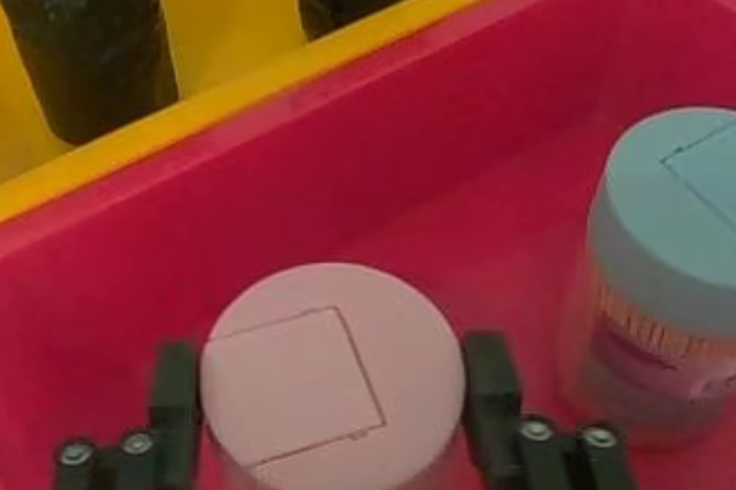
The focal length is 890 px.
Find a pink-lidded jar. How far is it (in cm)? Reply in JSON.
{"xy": [325, 425], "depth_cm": 15.9}
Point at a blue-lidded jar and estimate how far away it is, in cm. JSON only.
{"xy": [707, 266], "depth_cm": 17.0}
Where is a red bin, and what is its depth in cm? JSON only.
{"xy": [496, 118], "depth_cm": 26.9}
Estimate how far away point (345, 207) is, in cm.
25.7
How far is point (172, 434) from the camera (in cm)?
15.3
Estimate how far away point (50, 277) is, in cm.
20.9
